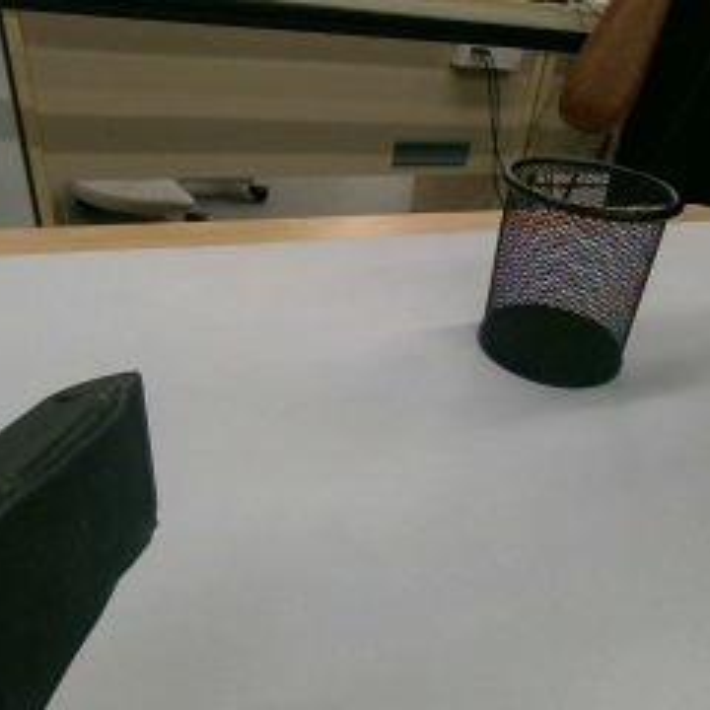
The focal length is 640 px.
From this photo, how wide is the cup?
8 centimeters
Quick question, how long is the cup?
12 centimeters
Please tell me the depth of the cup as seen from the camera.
33 centimeters
